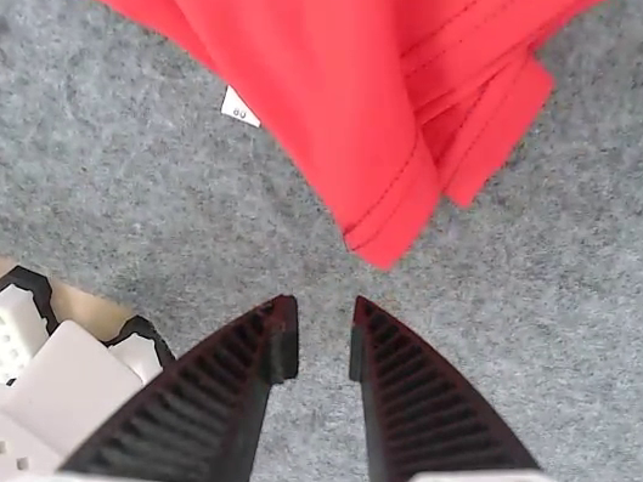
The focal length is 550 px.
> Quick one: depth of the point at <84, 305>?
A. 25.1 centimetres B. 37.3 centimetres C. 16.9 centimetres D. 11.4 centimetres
A
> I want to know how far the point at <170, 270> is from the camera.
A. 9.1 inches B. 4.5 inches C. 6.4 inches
A
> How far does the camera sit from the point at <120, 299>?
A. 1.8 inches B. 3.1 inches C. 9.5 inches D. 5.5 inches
C
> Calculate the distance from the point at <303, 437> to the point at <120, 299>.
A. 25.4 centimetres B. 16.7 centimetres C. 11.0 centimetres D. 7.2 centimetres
C
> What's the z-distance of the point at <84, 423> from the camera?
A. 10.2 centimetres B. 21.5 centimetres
B
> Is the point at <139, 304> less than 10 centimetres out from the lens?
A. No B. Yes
A
